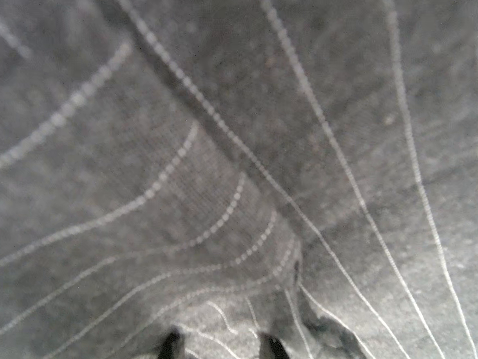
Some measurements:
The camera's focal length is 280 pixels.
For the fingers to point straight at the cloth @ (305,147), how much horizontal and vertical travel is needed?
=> right: 0.017 m, then up: 0.071 m
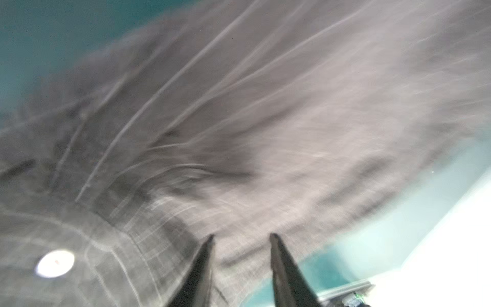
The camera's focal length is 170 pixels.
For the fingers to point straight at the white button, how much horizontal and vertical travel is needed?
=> left: 0.100 m, then down: 0.005 m
